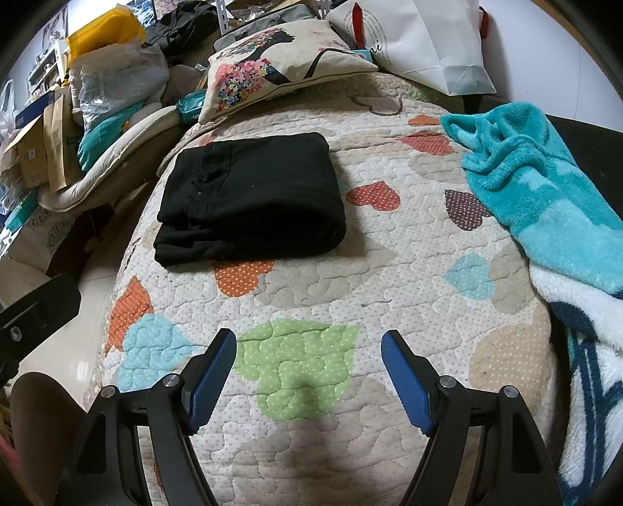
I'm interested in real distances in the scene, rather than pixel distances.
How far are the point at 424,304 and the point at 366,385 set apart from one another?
8.2cm

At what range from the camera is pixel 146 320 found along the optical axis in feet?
0.65

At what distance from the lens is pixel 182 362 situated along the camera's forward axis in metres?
0.17

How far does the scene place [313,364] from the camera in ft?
0.53

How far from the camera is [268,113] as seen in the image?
0.43 metres

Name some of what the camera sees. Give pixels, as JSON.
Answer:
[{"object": "fluffy teal blanket", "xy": [545, 202]}]

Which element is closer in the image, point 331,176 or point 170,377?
point 170,377

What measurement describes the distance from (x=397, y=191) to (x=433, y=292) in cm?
14.2

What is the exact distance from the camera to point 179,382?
0.225 ft

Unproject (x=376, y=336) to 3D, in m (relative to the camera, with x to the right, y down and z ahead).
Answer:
(0.051, 0.052, 0.169)

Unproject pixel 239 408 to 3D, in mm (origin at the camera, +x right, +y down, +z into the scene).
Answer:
(-48, 99, 143)

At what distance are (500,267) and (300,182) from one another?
21.6 centimetres

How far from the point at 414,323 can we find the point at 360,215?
13.3 cm

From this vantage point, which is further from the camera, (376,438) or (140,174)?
(140,174)

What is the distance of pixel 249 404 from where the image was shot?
145mm

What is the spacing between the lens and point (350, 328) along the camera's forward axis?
17.6cm

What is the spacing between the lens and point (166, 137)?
467mm

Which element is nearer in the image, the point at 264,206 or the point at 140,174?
the point at 264,206
